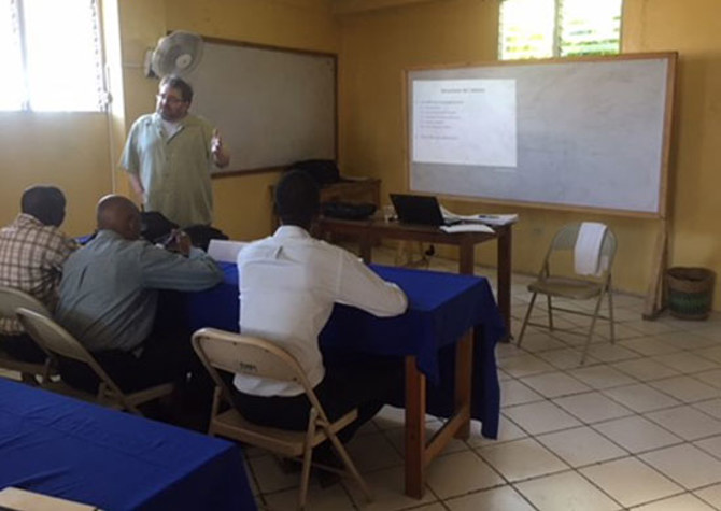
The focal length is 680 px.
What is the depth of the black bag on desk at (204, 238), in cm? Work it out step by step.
Opposite edges: (189, 237), (228, 237)
True size ≈ 20.3 cm
Size in pixels = 228 - 189 = 39 px
Distance from the camera = focal length · true size / size in pixels = 680 · 20.3 / 39 = 353.9 cm
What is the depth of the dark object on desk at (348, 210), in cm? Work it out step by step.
Opposite edges: (321, 209), (376, 211)
True size ≈ 34.8 cm
Size in pixels = √((376 - 321)² + (211 - 209)²) = 55 px
Distance from the camera = focal length · true size / size in pixels = 680 · 34.8 / 55 = 430.3 cm
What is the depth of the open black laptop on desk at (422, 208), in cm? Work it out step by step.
Opposite edges: (389, 194), (448, 224)
True size ≈ 38.8 cm
Size in pixels = √((448 - 389)² + (224 - 194)²) = 66 px
Distance from the camera = focal length · true size / size in pixels = 680 · 38.8 / 66 = 399.8 cm
